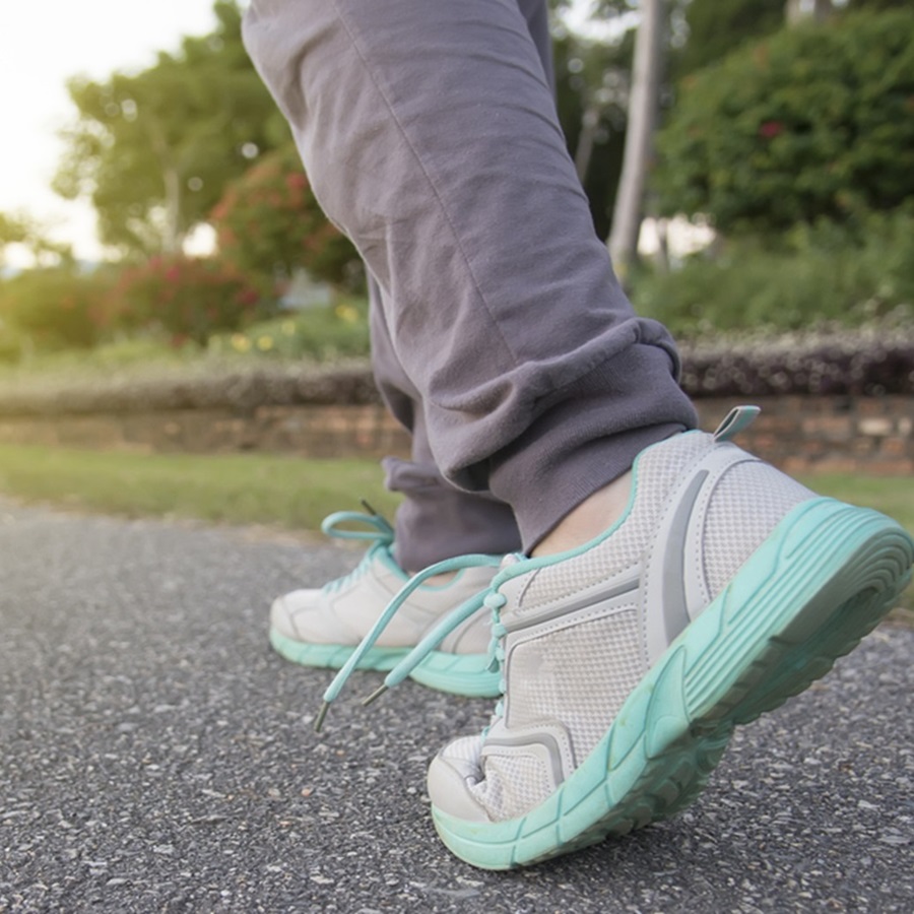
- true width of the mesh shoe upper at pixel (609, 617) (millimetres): 80
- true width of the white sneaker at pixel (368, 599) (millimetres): 100
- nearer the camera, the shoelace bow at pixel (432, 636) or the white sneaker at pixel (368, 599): shoelace bow
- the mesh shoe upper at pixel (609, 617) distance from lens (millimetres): 742
